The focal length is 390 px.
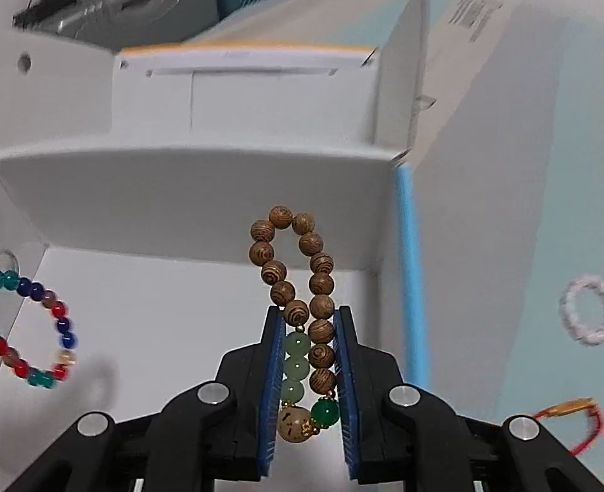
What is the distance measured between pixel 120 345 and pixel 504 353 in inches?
11.74

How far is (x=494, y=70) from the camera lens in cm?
58.6

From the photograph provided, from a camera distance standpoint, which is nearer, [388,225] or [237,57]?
[388,225]

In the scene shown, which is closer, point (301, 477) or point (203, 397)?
point (203, 397)

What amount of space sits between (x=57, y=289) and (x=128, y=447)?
309mm

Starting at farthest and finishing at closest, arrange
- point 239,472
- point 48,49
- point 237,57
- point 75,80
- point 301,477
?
point 237,57 > point 75,80 > point 48,49 > point 301,477 > point 239,472

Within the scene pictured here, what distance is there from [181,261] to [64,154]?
0.439ft

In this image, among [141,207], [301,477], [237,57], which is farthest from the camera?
[237,57]

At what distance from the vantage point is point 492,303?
11.49 inches

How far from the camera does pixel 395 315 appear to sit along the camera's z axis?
0.197 m

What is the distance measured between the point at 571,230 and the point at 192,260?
377 millimetres

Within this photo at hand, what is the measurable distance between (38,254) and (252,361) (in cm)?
34.3

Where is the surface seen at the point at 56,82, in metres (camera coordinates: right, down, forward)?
(-0.260, -0.166, 0.324)

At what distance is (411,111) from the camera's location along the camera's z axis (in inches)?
8.59

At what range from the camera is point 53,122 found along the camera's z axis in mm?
330

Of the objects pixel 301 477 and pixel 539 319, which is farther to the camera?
pixel 539 319

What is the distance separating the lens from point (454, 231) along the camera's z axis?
1.127ft

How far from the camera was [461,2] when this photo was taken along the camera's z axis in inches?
30.31

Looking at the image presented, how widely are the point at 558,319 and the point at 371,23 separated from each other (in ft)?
2.215

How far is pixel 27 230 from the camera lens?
307mm

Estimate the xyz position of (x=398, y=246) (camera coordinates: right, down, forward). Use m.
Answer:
(0.051, 0.000, 0.201)

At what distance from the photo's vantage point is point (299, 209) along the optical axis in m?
0.263

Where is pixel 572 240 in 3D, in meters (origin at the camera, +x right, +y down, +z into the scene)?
(0.277, -0.001, 0.331)
